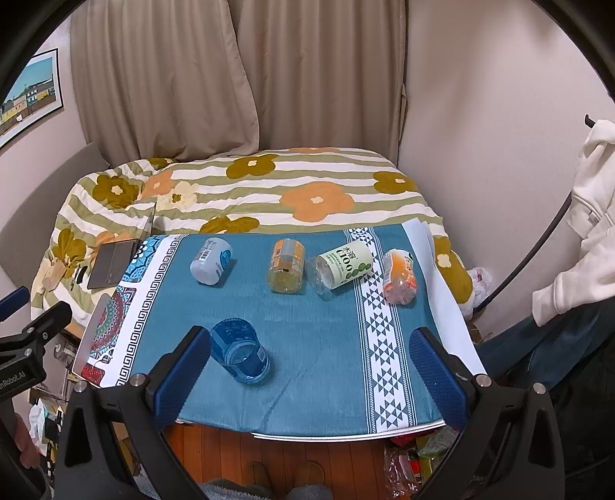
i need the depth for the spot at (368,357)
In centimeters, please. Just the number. 33
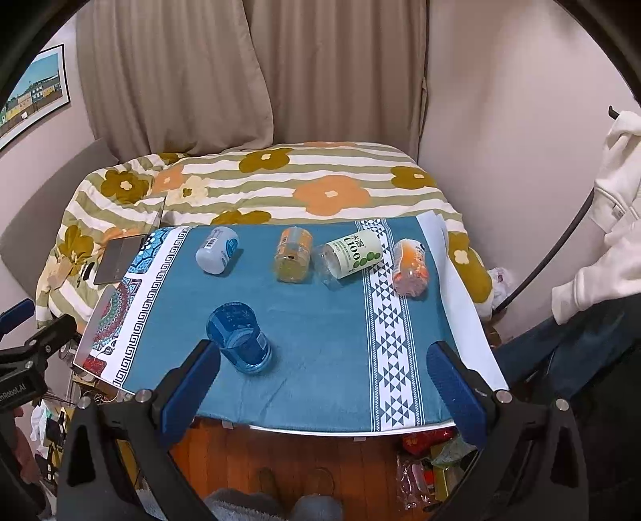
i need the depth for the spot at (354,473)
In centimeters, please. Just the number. 73
